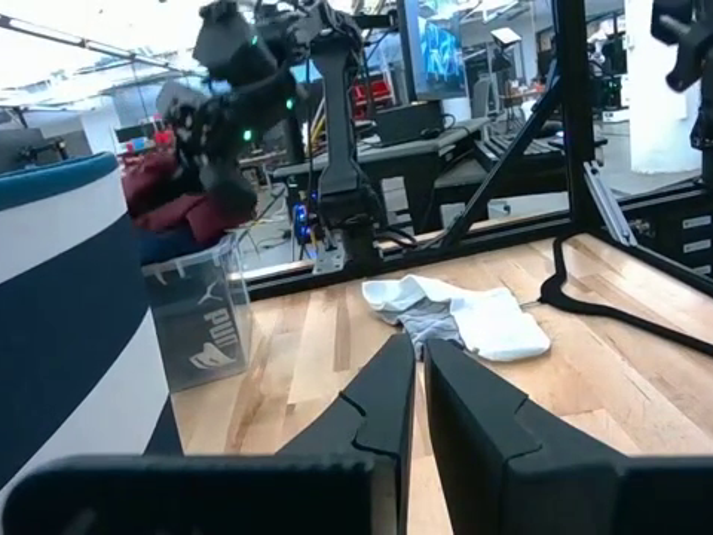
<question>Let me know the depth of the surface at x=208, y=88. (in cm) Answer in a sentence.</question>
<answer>The surface at x=208, y=88 lies at roughly 51.9 centimeters from the camera.</answer>
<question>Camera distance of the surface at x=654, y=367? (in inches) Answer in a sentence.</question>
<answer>In this image, the depth of the surface at x=654, y=367 is roughly 19.3 inches.</answer>
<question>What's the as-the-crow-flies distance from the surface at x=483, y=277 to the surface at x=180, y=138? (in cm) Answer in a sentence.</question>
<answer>The real-world distance between the surface at x=483, y=277 and the surface at x=180, y=138 is approximately 54.0 centimeters.</answer>
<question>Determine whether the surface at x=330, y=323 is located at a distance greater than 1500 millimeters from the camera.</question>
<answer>No.</answer>
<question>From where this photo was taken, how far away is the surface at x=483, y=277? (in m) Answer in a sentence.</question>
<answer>The estimated depth of the surface at x=483, y=277 from the camera is 0.837 meters.</answer>
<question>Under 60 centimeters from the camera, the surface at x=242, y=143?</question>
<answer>Yes.</answer>
